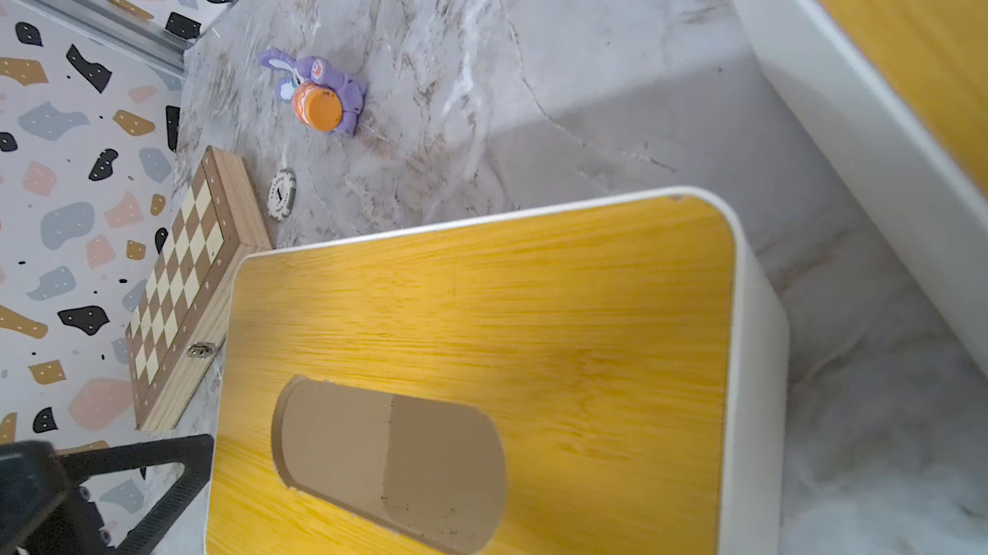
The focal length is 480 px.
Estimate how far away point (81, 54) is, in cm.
54.4
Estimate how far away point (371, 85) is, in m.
0.33
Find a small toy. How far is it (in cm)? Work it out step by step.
Position in the image: (318, 93)
Endpoints: (294, 112), (328, 61)
Apparent span = sqrt((328 - 294)^2 + (112 - 61)^2) = 61 px
True span: about 3.7 cm
Distance from the camera = focal length * true span / apparent span = 480 * 3.7 / 61 = 29.1 cm
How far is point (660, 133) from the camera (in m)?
0.20
